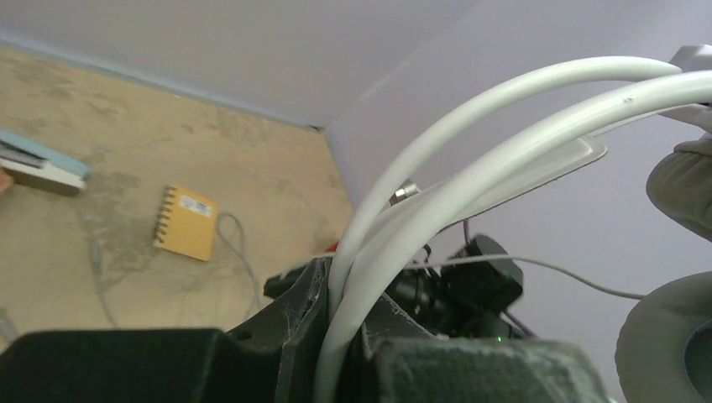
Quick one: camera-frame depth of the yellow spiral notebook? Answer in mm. 531 millimeters.
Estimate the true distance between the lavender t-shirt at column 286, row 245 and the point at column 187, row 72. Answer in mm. There isn't a lavender t-shirt in this view.
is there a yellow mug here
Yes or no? No.
